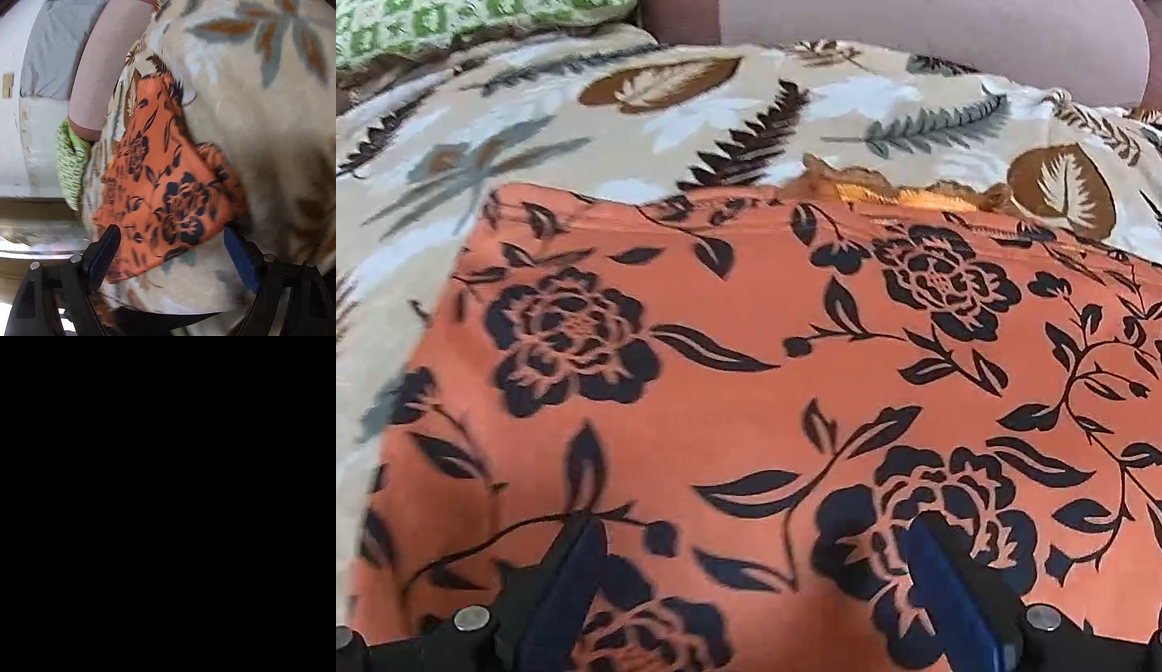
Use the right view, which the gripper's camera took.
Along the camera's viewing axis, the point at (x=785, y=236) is 23.9 cm out.
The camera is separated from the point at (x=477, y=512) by 14.4 cm.
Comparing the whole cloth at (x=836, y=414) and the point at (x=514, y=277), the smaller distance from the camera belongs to the whole cloth at (x=836, y=414).
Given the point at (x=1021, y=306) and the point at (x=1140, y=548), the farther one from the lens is the point at (x=1021, y=306).
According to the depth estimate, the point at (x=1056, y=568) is 13.4 cm from the camera.
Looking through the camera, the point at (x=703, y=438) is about 16.5 cm away.
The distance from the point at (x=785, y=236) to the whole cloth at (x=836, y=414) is 10.2 cm.
